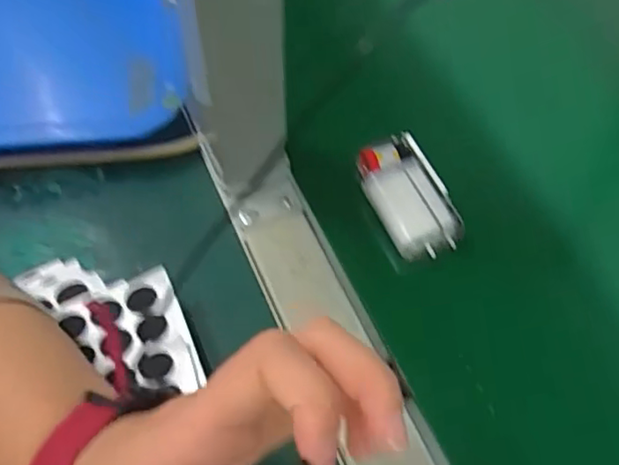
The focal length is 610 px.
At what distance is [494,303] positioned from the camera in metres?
0.627

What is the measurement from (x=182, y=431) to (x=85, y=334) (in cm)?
14.2

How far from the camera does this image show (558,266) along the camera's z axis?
59.6 centimetres

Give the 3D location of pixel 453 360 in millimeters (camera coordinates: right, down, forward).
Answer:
(161, 141, 660)

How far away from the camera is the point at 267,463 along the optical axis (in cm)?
28.1

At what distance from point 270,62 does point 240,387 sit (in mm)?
240

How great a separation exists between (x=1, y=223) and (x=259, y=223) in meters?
0.148

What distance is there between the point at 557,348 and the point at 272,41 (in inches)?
18.60

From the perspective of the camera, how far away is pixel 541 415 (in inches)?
25.73

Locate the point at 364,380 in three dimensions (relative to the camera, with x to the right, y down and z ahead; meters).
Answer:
(0.017, 0.044, 0.184)

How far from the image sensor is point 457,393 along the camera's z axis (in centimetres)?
67.0

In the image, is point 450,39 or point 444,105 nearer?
point 450,39

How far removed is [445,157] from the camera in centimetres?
49.1

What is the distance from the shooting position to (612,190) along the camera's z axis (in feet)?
1.821

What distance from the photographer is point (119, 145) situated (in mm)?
394

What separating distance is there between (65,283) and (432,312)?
39.5 cm

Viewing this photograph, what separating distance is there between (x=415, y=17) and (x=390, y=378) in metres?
0.217

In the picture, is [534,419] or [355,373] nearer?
[355,373]

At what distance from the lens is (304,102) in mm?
445

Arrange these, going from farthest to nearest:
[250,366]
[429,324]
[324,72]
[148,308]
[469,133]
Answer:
[429,324], [469,133], [324,72], [148,308], [250,366]

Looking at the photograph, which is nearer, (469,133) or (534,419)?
(469,133)

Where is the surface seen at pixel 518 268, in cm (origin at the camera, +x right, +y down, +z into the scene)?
(21.6, 3.8, 60.3)

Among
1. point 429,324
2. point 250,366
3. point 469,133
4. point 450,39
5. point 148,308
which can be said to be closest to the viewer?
point 250,366
